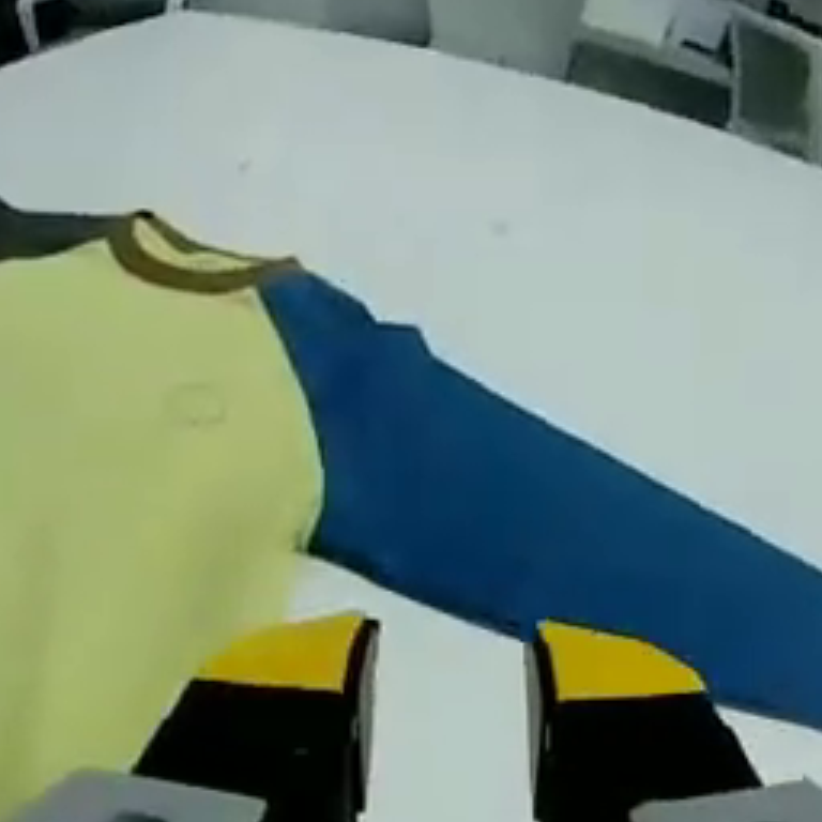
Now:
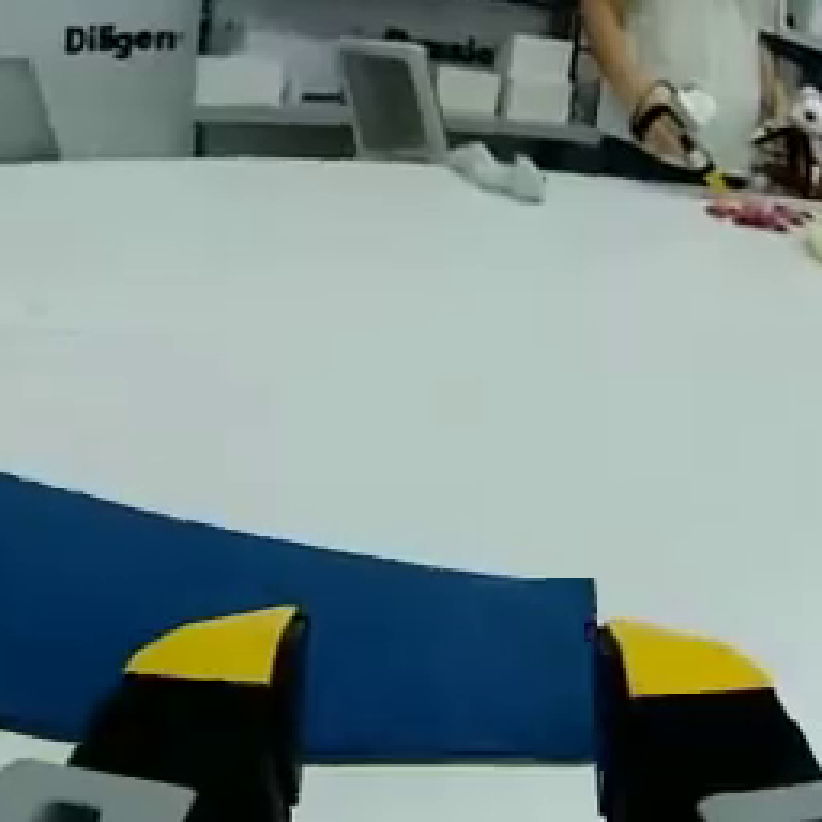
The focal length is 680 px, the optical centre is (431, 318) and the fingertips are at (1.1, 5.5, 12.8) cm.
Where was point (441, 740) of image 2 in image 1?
[806, 713]
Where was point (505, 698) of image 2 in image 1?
out of view
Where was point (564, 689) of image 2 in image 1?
out of view
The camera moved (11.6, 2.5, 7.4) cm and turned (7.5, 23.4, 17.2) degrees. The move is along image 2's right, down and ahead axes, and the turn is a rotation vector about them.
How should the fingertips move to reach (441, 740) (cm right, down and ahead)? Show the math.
Same point in image 1: (806, 713)
Lens distortion: too large to triangulate
Depth ≈ 18.5 cm
Right of the camera ≈ 0.3 cm
Down from the camera ≈ 13.3 cm
From the fingertips = (right, down, depth) − fingertips = (0.3, 13.3, 18.5) − (1.1, 5.5, 12.8) = (-0.8, 7.8, 5.7) cm
Between the fingers? no
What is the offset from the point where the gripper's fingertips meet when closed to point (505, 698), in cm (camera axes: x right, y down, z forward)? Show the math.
Same point in image 1: out of view, so can't triangulate
Depth ≈ 20.2 cm
Right of the camera ≈ 2.5 cm
Down from the camera ≈ 12.8 cm
From the fingertips = (right, down, depth) − fingertips = (2.5, 12.8, 20.2) − (1.1, 5.5, 12.8) = (1.4, 7.3, 7.4) cm
Between the fingers? no
